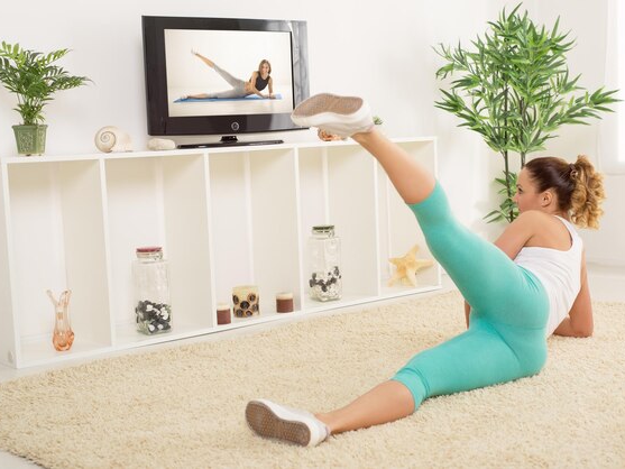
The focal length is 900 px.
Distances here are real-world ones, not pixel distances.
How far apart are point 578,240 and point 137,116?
1.80 m

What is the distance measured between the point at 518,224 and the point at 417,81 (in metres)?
2.06

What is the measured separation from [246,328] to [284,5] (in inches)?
59.4

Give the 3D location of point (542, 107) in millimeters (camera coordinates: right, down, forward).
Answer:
(1099, -609, 4303)

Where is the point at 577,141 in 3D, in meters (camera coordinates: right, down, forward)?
(1.43, -0.50, 4.86)

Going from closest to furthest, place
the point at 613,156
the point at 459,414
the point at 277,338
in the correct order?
1. the point at 459,414
2. the point at 277,338
3. the point at 613,156

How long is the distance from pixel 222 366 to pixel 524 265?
3.16 ft

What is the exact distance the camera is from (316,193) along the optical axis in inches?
163

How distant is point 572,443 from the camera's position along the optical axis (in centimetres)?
194

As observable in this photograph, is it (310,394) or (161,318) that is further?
(161,318)

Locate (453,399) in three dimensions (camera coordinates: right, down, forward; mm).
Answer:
(353, 414, 2252)

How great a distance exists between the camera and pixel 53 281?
3.38 metres

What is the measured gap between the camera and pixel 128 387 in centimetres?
259

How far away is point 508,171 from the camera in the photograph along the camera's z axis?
4.83 metres

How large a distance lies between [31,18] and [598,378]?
7.58 feet

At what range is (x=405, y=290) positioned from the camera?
13.3ft

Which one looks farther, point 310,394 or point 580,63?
point 580,63

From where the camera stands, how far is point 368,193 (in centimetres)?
391

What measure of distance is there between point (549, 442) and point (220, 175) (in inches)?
86.3

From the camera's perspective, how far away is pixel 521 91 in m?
4.24

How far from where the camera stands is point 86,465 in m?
1.92

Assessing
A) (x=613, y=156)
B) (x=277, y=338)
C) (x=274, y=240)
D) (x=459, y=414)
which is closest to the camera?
(x=459, y=414)

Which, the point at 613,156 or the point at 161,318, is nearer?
the point at 161,318
